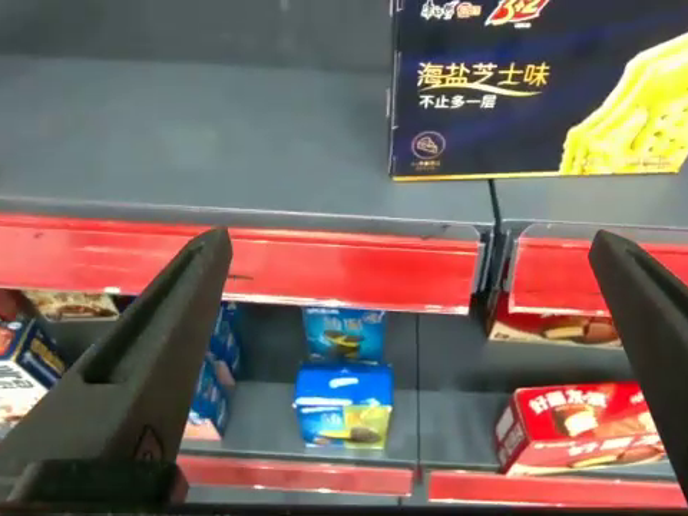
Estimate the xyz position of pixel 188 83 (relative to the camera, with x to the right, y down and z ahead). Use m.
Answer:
(-0.100, -0.113, 0.313)

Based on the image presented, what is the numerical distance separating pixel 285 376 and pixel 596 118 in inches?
18.92

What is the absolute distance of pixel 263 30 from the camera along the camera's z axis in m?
0.356

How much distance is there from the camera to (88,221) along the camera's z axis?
9.52 inches

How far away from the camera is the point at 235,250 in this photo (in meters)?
0.237

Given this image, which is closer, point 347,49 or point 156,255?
point 156,255

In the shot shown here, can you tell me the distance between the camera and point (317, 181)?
0.826 feet

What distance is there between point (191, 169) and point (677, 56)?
24.2 centimetres

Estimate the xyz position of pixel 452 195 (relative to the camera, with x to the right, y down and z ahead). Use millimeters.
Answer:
(57, -33, 242)

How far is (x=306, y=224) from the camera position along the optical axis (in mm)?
237

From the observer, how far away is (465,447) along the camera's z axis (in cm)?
55.0

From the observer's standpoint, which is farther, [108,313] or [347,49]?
[108,313]

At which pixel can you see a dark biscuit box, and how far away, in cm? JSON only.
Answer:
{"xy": [569, 86], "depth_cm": 20.8}

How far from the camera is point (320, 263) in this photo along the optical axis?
23.6 centimetres

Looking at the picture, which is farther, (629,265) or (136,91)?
(136,91)

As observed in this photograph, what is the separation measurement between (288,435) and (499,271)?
40.5cm

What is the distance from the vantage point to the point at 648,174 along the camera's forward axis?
0.809 feet

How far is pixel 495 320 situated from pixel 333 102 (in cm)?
40.9
